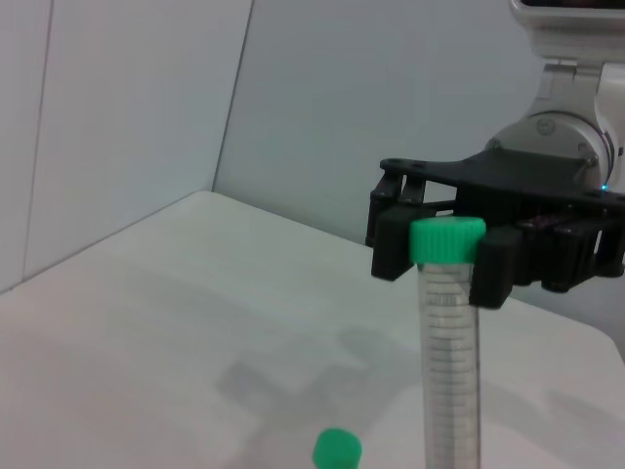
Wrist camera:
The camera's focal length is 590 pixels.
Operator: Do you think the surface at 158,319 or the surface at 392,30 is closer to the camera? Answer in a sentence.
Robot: Checking the surface at 158,319 against the surface at 392,30, the one with less depth is the surface at 158,319.
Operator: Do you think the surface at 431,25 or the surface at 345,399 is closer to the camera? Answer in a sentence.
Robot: Checking the surface at 431,25 against the surface at 345,399, the one with less depth is the surface at 345,399.
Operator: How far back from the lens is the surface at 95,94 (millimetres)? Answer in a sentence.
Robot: Seen from the camera, the surface at 95,94 lies at a depth of 513mm.
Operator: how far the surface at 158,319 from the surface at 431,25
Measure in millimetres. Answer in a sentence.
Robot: The vector from the surface at 158,319 to the surface at 431,25 has a length of 483mm.
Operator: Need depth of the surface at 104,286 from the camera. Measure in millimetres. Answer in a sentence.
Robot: Along the camera's viewing axis, the surface at 104,286 is 542mm out.
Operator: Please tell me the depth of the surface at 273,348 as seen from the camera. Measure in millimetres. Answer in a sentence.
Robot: The range from the camera to the surface at 273,348 is 530mm.
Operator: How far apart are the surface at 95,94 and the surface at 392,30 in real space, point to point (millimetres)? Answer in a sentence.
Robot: The straight-line distance between the surface at 95,94 and the surface at 392,30 is 392mm.
